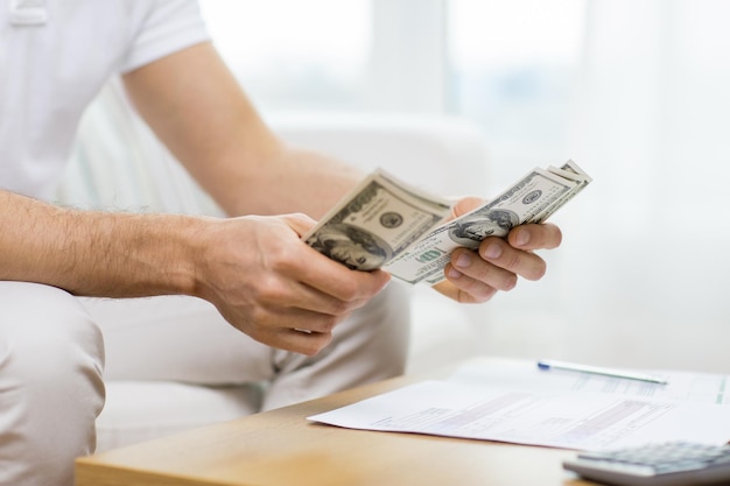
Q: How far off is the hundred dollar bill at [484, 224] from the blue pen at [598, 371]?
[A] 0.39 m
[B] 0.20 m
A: [B] 0.20 m
